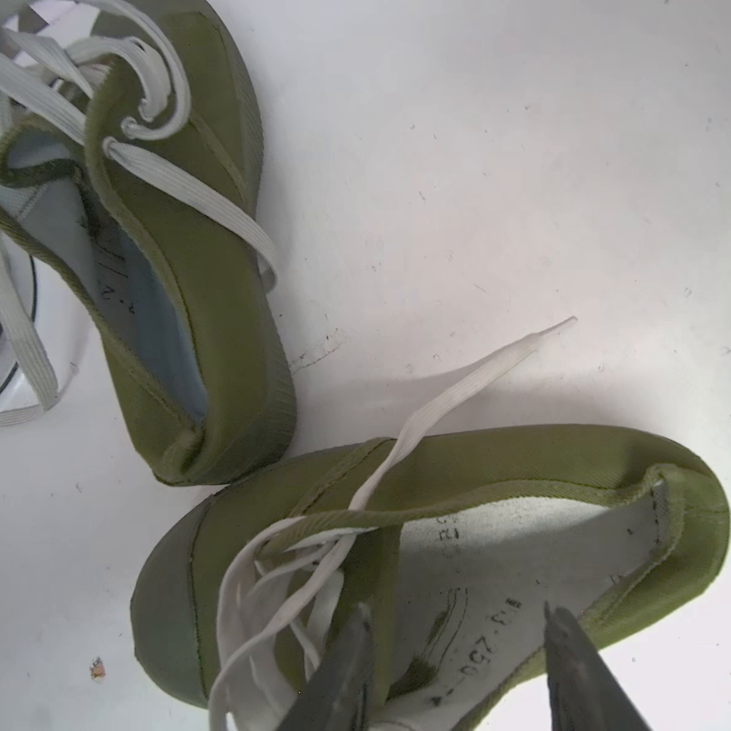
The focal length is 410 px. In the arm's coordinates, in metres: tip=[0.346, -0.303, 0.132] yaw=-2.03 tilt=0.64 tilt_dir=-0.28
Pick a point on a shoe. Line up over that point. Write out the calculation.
Shoe: pixel (450, 529)
Where the gripper would land: (453, 524)
Gap right in the picture ≈ -0.001 m
Gap up in the picture ≈ -0.003 m
Picture right, in the arm's axes = (cos(yaw), sin(yaw)) = (cos(-2.03), sin(-2.03)) = (-0.443, -0.896)
Picture up, in the arm's axes = (-sin(yaw), cos(yaw)) = (0.896, -0.443)
Move = gap right × picture right + gap up × picture up = -0.001 × (-0.443, -0.896) + (-0.003) × (0.896, -0.443) = (-0.002, 0.002) m
Target = tip + move = (0.346, -0.303) + (-0.002, 0.002) = (0.344, -0.301) m
Length of the move = √((-0.002)² + 0.002²) = 0.003 m
Already lined up (within 0.02 m)? 0.003 < 0.02, so yes
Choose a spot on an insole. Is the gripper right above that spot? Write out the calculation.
Insole: pixel (491, 560)
Where the gripper would land: (453, 524)
Gap right in the picture ≈ 0.018 m
Gap up in the picture ≈ -0.016 m
Picture right, in the arm's axes = (cos(yaw), sin(yaw)) = (cos(-2.03), sin(-2.03)) = (-0.443, -0.896)
Picture up, in the arm's axes = (-sin(yaw), cos(yaw)) = (0.896, -0.443)
Move = gap right × picture right + gap up × picture up = 0.018 × (-0.443, -0.896) + (-0.016) × (0.896, -0.443) = (-0.022, -0.009) m
Target = tip + move = (0.346, -0.303) + (-0.022, -0.009) = (0.324, -0.312) m
Length of the move = √((-0.022)² + (-0.009)²) = 0.024 m
Lined up (within 0.02 m)? 0.024 ≥ 0.02, so no
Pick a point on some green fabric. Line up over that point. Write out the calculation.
Green fabric: pixel (601, 466)
Where the gripper would land: (453, 524)
Gap right in the picture ≈ 0.060 m
Gap up in the picture ≈ 0.027 m
Picture right, in the arm's axes = (cos(yaw), sin(yaw)) = (cos(-2.03), sin(-2.03)) = (-0.443, -0.896)
Picture up, in the arm's axes = (-sin(yaw), cos(yaw)) = (0.896, -0.443)
Move = gap right × picture right + gap up × picture up = 0.060 × (-0.443, -0.896) + 0.027 × (0.896, -0.443) = (-0.002, -0.066) m
Target = tip + move = (0.346, -0.303) + (-0.002, -0.066) = (0.344, -0.369) m
Length of the move = √((-0.002)² + (-0.066)²) = 0.066 m
Already lined up (within 0.02 m)? 0.066 ≥ 0.02, so no
